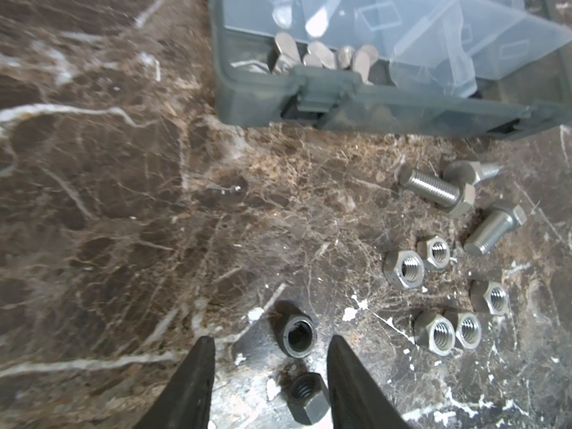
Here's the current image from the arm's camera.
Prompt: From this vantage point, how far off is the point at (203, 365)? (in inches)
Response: 3.1 inches

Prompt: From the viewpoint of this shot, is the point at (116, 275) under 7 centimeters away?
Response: no

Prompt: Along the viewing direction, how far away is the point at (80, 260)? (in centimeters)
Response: 11.0 centimeters

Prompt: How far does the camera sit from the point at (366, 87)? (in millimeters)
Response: 129 millimeters

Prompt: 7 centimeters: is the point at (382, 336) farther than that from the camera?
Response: yes

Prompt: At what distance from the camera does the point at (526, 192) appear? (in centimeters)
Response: 25.6 centimeters

